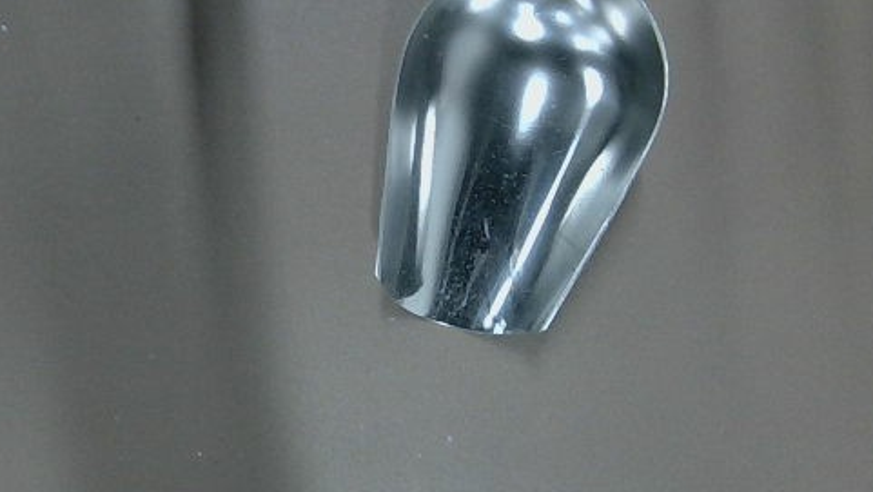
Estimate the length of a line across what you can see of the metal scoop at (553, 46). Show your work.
True size ≈ 9.1 cm
Opposite edges: (422, 16), (666, 72)
Size in pixels = sqrt((666 - 422)^2 + (72 - 16)^2) = 250 px
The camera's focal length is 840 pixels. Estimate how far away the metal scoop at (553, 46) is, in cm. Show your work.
Distance = focal length * true size / size in pixels = 840 * 9.1 / 250 = 30.6 cm
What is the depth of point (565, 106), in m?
0.31
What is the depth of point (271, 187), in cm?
33.9
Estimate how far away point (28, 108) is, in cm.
33.8
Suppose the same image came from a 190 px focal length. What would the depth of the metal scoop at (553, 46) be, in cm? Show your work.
Distance = focal length * true size / size in pixels = 190 * 9.1 / 250 = 6.9 cm
